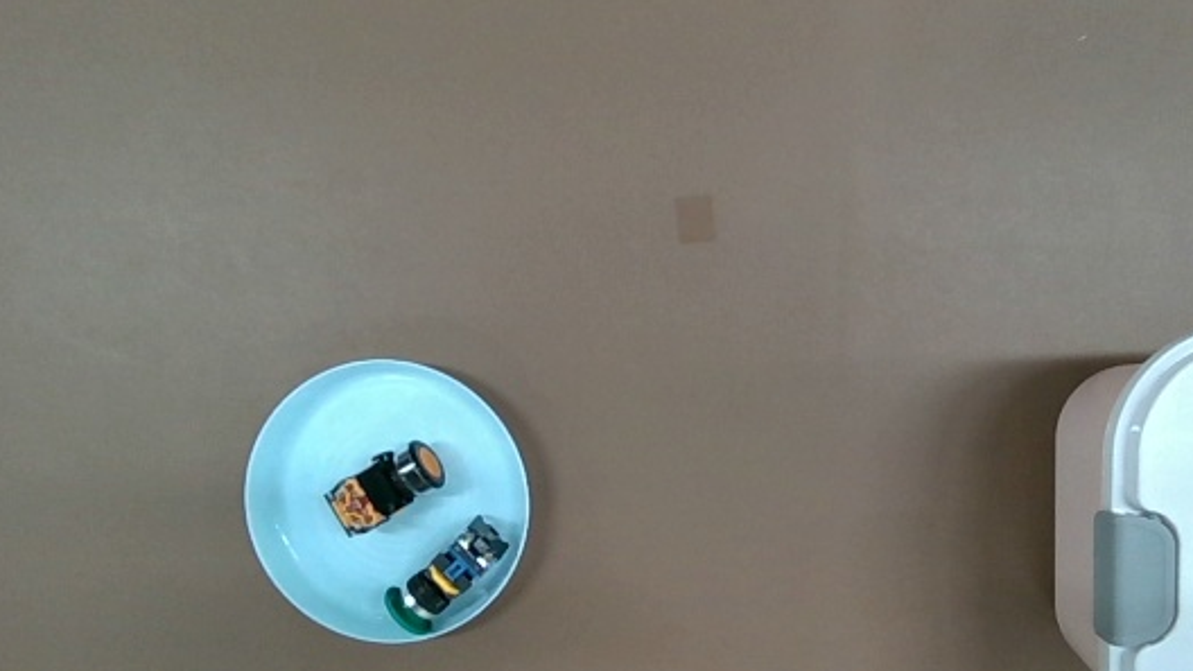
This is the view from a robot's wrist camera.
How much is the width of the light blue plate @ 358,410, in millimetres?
188
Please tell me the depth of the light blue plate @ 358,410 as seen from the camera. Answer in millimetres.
577
